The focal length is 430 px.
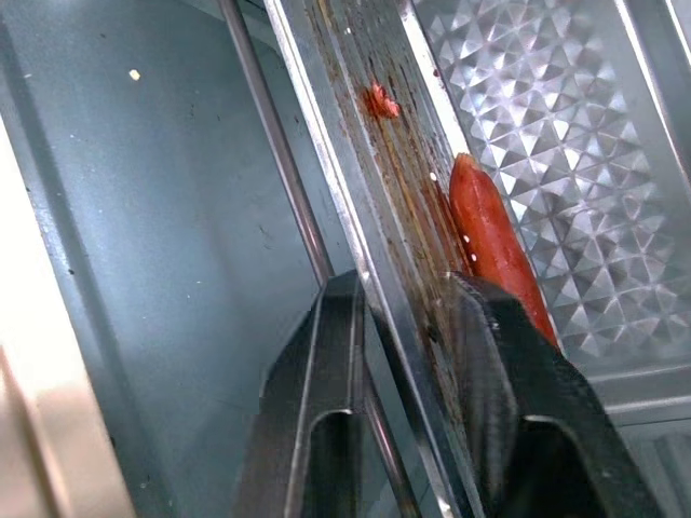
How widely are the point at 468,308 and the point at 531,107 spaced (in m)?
0.196

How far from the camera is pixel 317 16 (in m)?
0.110

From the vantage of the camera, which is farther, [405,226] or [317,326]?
[405,226]

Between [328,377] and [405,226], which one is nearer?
[328,377]

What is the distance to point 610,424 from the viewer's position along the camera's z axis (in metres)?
0.060

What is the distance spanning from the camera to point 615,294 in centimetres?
22.0

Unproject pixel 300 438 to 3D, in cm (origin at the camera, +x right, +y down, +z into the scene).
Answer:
(-0.5, 2.5, 5.8)

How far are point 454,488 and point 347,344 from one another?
0.039 meters

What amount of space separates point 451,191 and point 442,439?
0.124 m

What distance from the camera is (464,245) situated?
6.66 inches

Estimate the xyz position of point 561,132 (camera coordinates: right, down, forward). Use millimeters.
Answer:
(120, -69, 228)

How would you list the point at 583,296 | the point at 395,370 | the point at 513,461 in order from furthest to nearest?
1. the point at 583,296
2. the point at 395,370
3. the point at 513,461

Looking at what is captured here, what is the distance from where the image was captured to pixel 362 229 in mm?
86

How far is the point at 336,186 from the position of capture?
8.8 centimetres

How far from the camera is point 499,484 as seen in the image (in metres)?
0.064

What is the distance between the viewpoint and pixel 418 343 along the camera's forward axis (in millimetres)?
90

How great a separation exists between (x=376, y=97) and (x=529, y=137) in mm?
138

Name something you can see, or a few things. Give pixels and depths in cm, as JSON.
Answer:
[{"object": "tray", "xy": [539, 139], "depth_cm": 23.3}]
